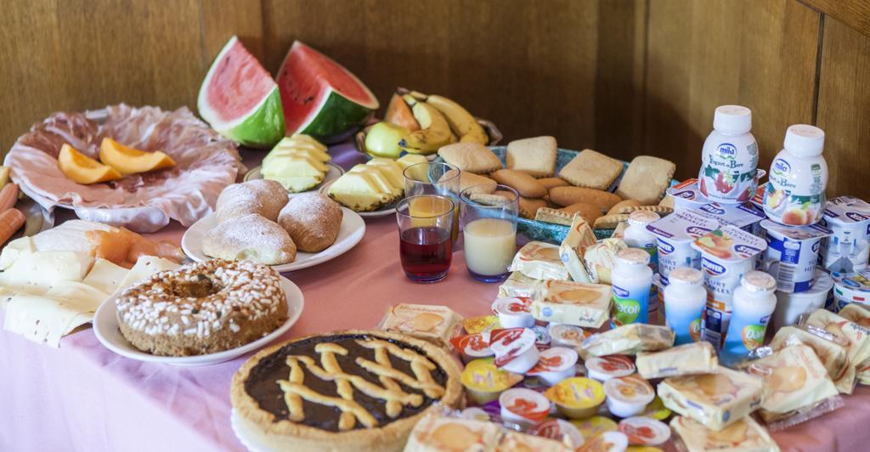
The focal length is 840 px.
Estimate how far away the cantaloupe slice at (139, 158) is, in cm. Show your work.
Edge pixels: (100, 145), (175, 165)
True size ≈ 20.0 cm
Size in pixels = √((175 − 100)² + (165 − 145)²) = 78 px
Distance = focal length × true size / size in pixels = 840 × 20.0 / 78 = 215.4 cm
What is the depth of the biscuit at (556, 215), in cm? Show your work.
Edge pixels: (535, 213), (573, 220)
True size ≈ 7.4 cm
Size in pixels = √((573 − 535)² + (220 − 213)²) = 39 px
Distance = focal length × true size / size in pixels = 840 × 7.4 / 39 = 159.4 cm
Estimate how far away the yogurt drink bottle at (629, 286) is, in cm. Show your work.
Edge pixels: (632, 247), (632, 323)
True size ≈ 11.0 cm
Size in pixels = 323 − 247 = 76 px
Distance = focal length × true size / size in pixels = 840 × 11.0 / 76 = 121.6 cm
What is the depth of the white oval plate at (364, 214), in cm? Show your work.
Edge pixels: (321, 187), (394, 213)
True size ≈ 17.1 cm
Size in pixels = √((394 − 321)² + (213 − 187)²) = 77 px
Distance = focal length × true size / size in pixels = 840 × 17.1 / 77 = 186.5 cm
